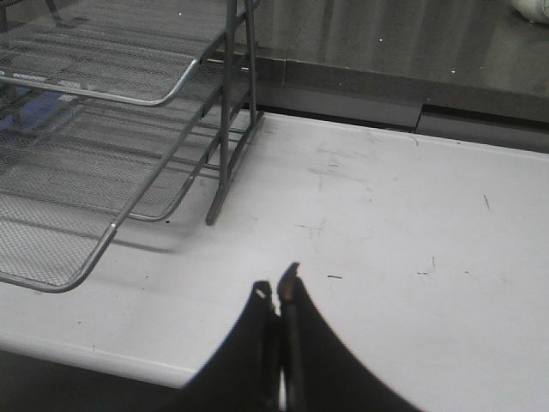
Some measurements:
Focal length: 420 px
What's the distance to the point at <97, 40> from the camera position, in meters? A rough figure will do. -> 0.49m.
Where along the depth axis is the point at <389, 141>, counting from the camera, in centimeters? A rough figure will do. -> 68cm.
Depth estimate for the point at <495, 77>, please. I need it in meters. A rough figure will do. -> 0.66m.
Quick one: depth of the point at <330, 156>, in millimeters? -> 632mm.
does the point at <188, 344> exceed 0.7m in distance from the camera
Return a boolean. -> False
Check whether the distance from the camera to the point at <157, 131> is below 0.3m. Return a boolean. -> False
